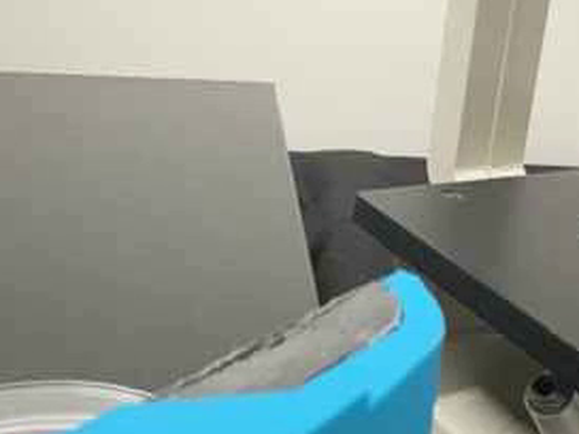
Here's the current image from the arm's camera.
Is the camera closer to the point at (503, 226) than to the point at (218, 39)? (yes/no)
Yes
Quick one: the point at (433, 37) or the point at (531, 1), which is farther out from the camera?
The point at (433, 37)
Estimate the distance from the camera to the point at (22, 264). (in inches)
About 13.8 inches
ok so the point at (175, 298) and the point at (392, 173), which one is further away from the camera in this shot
The point at (392, 173)
